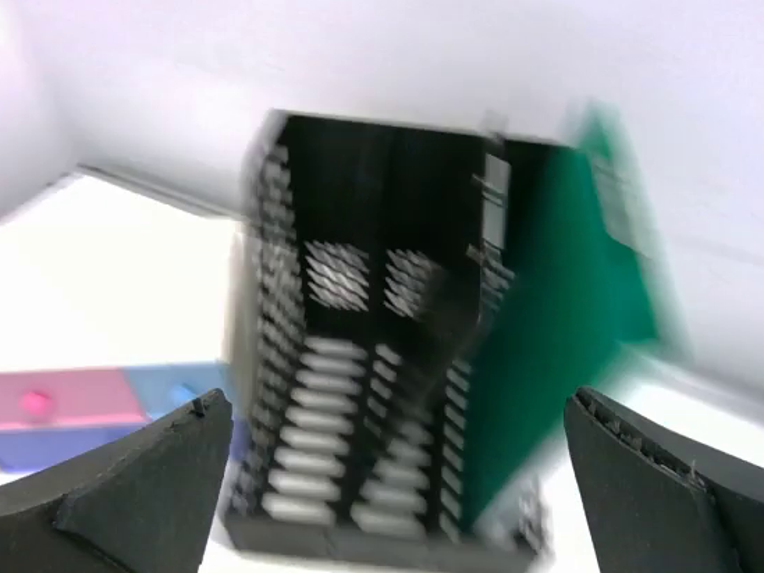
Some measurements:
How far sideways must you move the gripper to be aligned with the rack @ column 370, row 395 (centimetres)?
Close to 3.0 cm to the left.
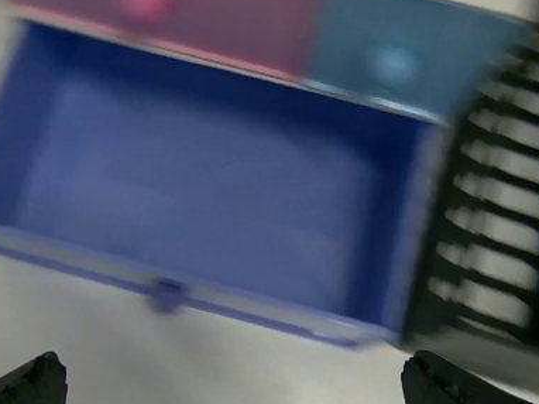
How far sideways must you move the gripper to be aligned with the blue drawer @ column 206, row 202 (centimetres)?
Close to 1.7 cm to the left.
